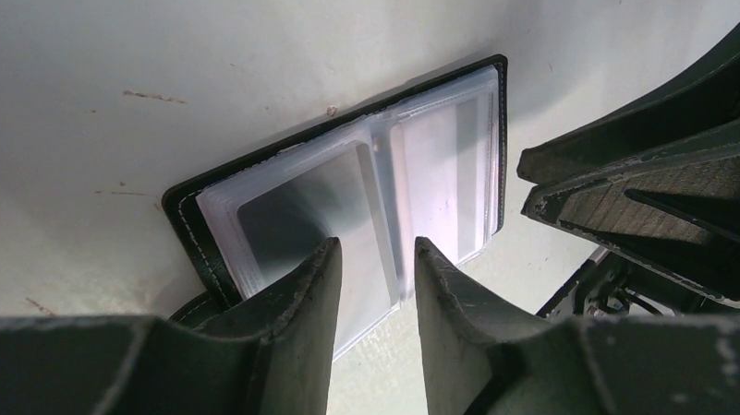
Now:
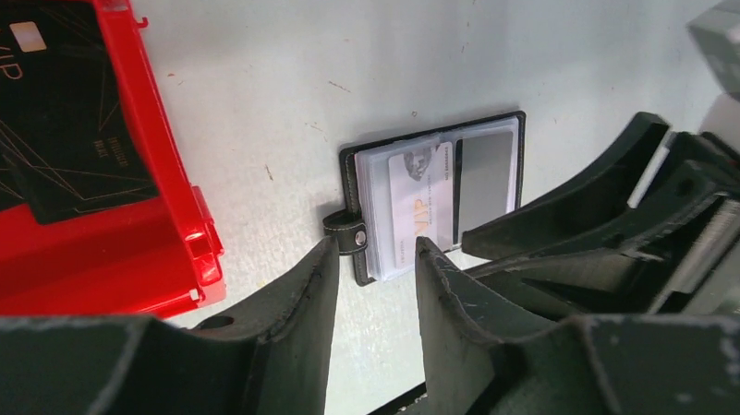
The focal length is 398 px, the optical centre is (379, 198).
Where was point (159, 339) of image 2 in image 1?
on the gripper
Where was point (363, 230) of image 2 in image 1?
hidden
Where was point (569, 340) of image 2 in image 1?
on the gripper
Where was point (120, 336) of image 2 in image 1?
on the gripper
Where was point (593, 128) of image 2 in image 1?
[596, 67]
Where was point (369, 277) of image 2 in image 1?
hidden
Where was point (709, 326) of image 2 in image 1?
on the gripper
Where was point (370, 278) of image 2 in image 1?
hidden
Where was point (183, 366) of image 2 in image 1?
on the gripper
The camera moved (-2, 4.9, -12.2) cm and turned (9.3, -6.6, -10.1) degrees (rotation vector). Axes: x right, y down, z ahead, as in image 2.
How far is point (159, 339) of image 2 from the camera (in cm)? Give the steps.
In image 1: it moves with the camera, so can't triangulate
Estimated depth ≈ 3.5 cm
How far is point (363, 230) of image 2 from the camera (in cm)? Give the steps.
In image 1: hidden, so can't triangulate
Estimated depth ≈ 26.5 cm
